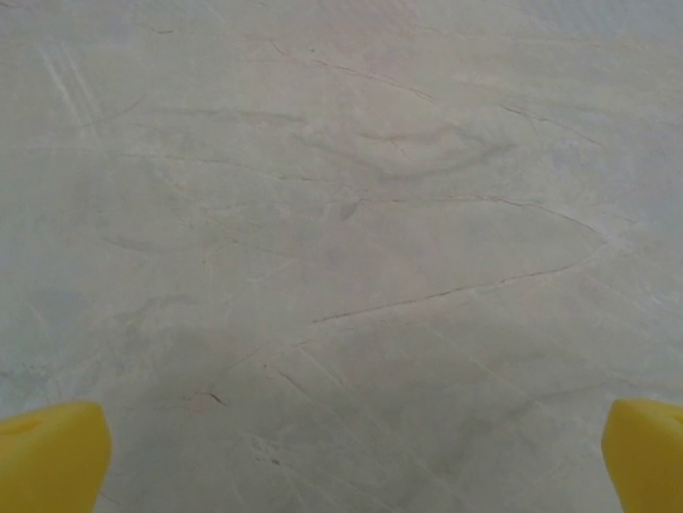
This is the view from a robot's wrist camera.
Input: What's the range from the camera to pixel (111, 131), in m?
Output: 0.236
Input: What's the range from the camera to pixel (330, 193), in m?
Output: 0.210
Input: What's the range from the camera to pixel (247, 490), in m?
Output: 0.142
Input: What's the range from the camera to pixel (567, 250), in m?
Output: 0.190
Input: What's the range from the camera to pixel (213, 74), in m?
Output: 0.262
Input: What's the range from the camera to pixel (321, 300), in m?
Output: 0.178
